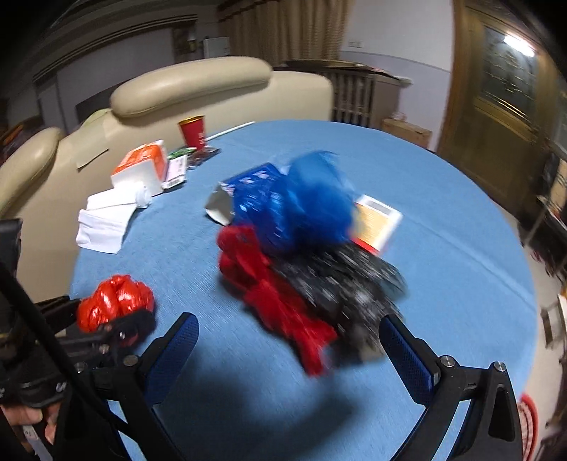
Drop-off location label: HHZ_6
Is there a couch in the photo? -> yes
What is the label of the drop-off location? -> HHZ_6
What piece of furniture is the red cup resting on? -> the blue-topped table
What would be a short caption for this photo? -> Robot grippers at a cluttered blue table
Guess how far the spot at pixel column 326, row 303 is from the lens. Report lengths in cm. -> ~15.3 centimeters
